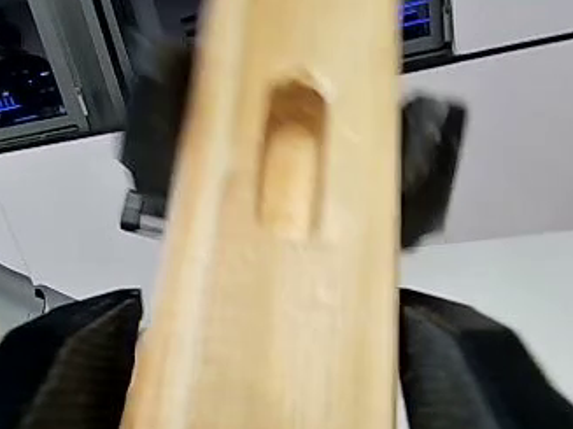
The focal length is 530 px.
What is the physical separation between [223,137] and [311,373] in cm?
4.1

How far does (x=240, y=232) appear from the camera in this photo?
3.28 inches

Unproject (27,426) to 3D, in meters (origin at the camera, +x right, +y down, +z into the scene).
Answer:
(-0.030, 0.024, 0.058)

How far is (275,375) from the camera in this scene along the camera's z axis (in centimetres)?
7.5

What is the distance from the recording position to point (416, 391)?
8.0 cm

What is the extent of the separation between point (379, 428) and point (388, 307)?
0.061ft

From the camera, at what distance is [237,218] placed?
8.4 cm

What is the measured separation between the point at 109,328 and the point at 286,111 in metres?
0.05

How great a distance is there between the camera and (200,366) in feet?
0.24

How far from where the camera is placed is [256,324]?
0.08 meters

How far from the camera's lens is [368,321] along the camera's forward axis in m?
0.08

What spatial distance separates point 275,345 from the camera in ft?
0.25

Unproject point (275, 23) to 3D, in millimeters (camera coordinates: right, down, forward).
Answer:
(-2, -34, 100)

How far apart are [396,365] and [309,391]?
0.01 meters

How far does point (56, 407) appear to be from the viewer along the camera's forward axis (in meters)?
0.06

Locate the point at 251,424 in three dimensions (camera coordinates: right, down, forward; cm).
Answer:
(-0.5, 3.0, 7.2)

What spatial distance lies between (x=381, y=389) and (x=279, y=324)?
18mm
